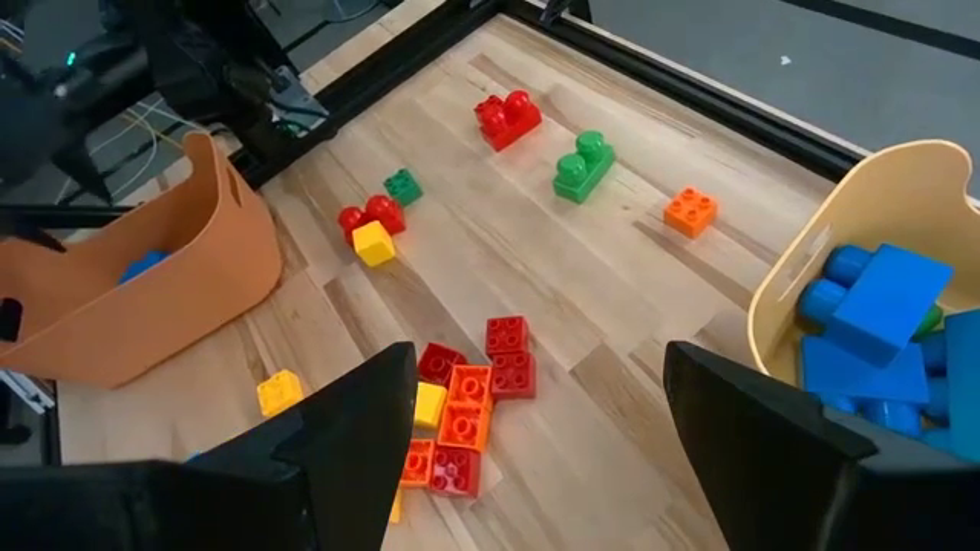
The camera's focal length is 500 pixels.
How long is the blue block at x=896, y=290? Answer in a sentence.

Along its longest axis, the blue block at x=896, y=290 measures 2.8 inches.

How long is the green block at x=584, y=167 in reality? Answer in a sentence.

Taking its longest dimension, the green block at x=584, y=167 measures about 2.6 inches.

How wide must the gripper open to fit around the green block at x=584, y=167? Answer in a sentence.

The span of the green block at x=584, y=167 from edge to edge is 1.6 inches.

how wide the red block at x=509, y=117 is? Answer in a sentence.

For the red block at x=509, y=117, the width is 2.4 inches.

The red block at x=509, y=117 and the blue block at x=896, y=290: which is further from the camera? Answer in a sentence.

For the red block at x=509, y=117 versus the blue block at x=896, y=290, the deeper object is the red block.

i need the depth for the green block at x=584, y=167
Answer in a sentence.

The camera depth at the green block at x=584, y=167 is 18.3 inches.

